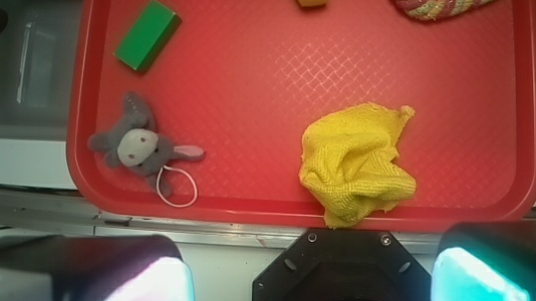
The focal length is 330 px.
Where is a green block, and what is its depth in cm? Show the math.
Location: (147, 34)
Edges: (127, 65), (167, 8)
Apparent size = √((167 - 127)² + (65 - 8)²) = 70 px
Real size ≈ 6.2 cm
Distance from the camera = focal length × real size / apparent size = 330 × 6.2 / 70 = 29.2 cm
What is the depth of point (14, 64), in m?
0.307
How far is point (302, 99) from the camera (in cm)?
29.3
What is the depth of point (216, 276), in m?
0.283
